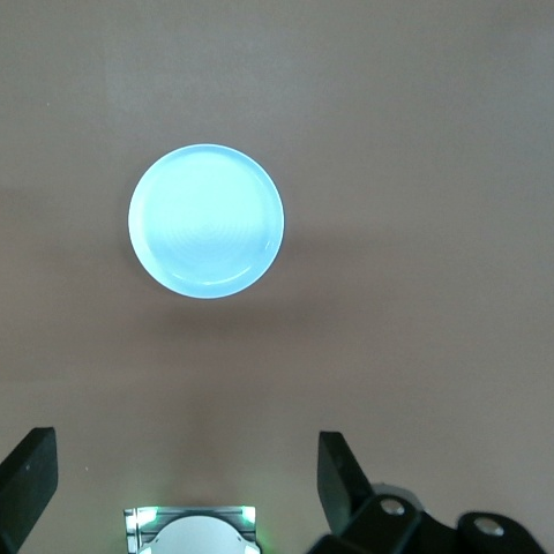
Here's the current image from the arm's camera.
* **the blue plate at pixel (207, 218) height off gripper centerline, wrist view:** Up 88 mm.
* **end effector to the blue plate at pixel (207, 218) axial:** 393 mm.
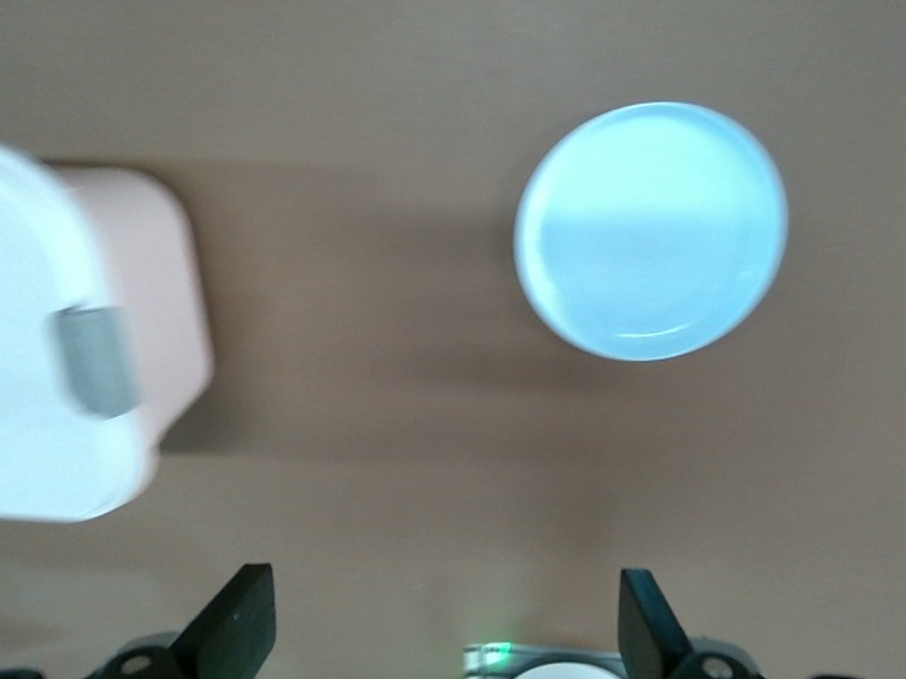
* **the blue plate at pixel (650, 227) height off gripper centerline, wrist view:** Up 131 mm.
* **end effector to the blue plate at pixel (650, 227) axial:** 283 mm.
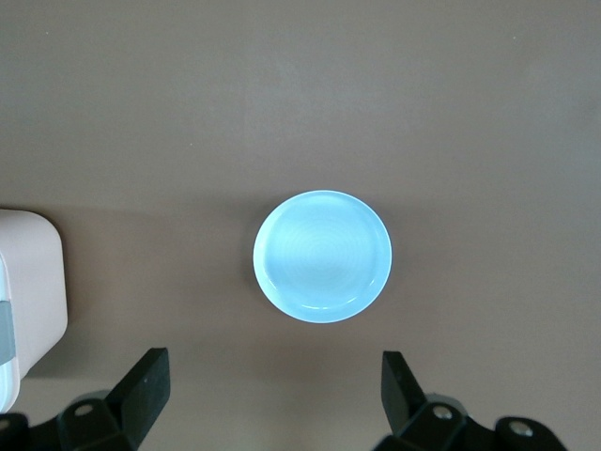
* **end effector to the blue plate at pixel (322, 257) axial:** 335 mm.
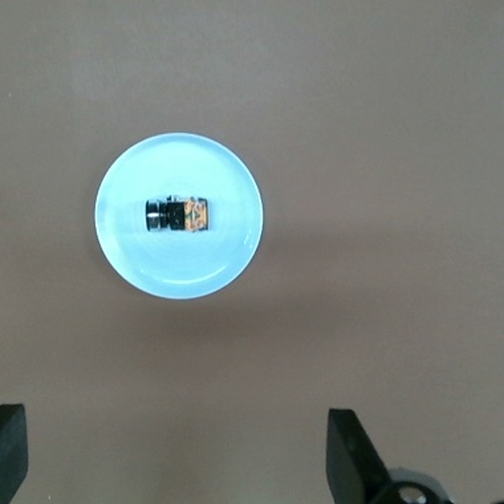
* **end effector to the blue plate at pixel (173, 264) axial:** 427 mm.
